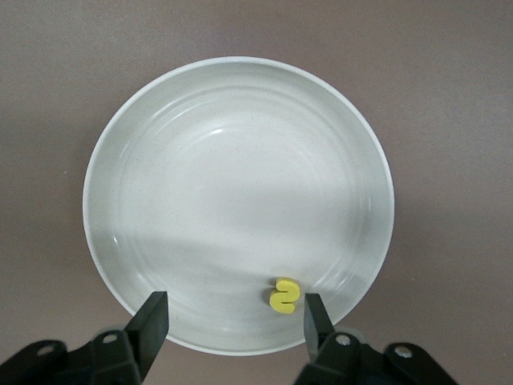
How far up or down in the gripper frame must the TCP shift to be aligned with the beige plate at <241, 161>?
7.6 cm up

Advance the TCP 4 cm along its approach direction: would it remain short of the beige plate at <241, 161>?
yes

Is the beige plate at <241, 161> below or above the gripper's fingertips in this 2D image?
above

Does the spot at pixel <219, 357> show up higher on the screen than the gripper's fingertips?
no

